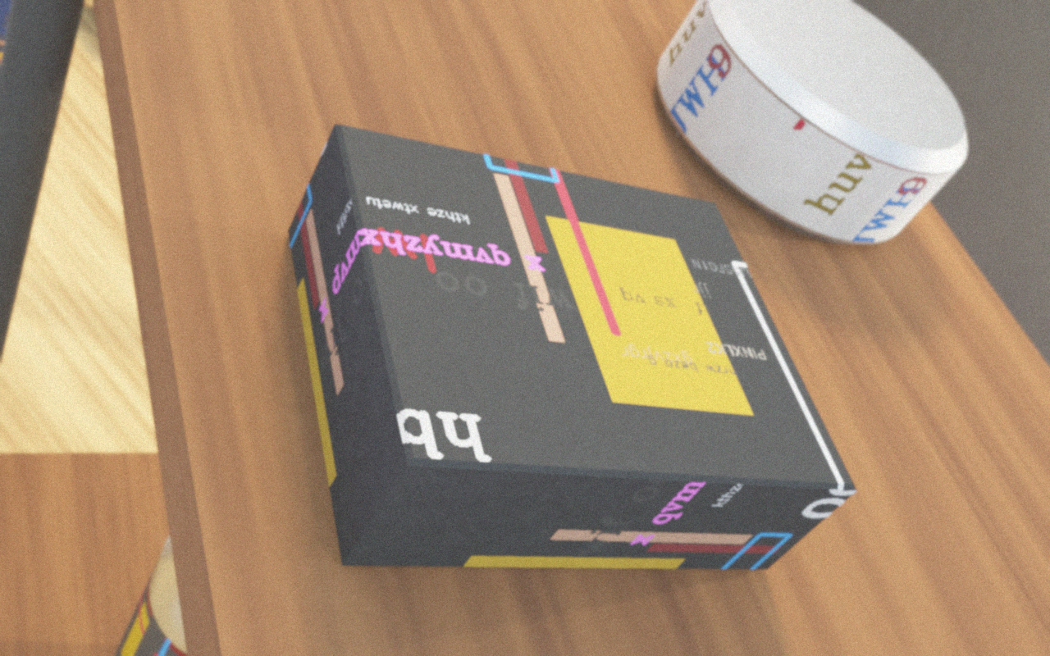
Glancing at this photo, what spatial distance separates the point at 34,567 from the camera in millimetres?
435

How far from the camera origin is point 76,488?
465 millimetres

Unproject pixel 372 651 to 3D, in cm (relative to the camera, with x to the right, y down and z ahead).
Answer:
(-2.2, 4.7, 16.4)

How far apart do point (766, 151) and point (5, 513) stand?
0.331 metres

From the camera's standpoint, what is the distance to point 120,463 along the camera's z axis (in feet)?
1.581

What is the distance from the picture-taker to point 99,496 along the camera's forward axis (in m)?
0.467

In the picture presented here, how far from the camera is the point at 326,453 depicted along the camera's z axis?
0.182m

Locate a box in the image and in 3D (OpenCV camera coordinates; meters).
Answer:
[545,370], at (0.003, 0.007, 0.178)

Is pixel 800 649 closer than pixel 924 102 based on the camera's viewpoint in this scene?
Yes

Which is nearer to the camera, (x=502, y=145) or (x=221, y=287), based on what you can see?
(x=221, y=287)

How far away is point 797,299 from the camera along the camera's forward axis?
0.282 m

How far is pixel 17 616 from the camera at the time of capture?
42.0 centimetres

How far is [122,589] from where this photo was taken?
446mm

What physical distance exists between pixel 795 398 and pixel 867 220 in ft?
0.368

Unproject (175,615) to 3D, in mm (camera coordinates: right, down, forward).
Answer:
(-105, 86, 339)

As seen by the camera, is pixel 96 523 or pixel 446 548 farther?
pixel 96 523

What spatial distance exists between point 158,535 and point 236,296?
30.2 centimetres

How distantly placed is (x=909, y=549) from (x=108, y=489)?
0.347m
